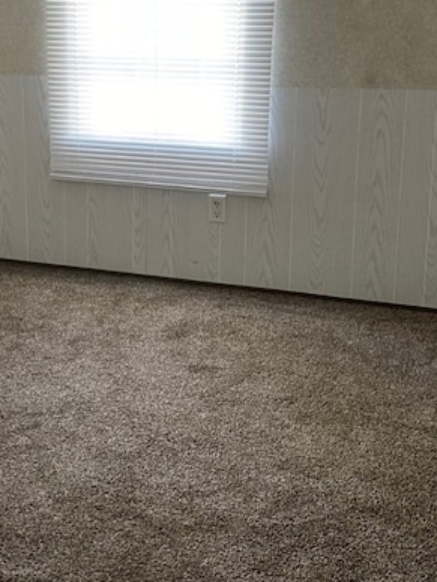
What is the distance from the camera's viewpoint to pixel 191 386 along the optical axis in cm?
276

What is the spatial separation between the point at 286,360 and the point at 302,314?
0.47 meters

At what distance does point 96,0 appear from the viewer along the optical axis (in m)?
3.34

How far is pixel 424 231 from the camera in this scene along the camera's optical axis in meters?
3.41

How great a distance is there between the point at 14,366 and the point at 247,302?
1.12 metres

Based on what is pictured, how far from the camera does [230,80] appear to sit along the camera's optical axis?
10.9ft

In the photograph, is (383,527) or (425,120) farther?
(425,120)

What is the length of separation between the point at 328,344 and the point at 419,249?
2.07 feet

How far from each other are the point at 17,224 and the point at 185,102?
3.45 ft

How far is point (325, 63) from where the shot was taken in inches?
128

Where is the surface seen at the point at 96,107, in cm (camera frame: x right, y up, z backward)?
(-55, 83, -351)

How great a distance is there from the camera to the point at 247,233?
11.7 feet

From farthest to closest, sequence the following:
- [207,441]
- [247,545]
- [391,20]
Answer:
[391,20], [207,441], [247,545]

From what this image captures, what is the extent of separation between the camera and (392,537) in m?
2.08

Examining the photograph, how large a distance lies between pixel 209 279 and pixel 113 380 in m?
1.04

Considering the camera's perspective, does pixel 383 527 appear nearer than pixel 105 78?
Yes

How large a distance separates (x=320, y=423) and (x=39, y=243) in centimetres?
183

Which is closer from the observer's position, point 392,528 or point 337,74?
point 392,528

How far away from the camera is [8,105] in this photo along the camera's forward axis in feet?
11.8

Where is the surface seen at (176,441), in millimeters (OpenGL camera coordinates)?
(-130, -441, -2425)

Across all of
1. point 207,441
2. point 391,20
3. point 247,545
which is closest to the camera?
point 247,545

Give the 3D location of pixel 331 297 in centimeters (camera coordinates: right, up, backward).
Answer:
(48, -2, -359)

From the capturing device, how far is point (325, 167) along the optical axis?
3.39 meters
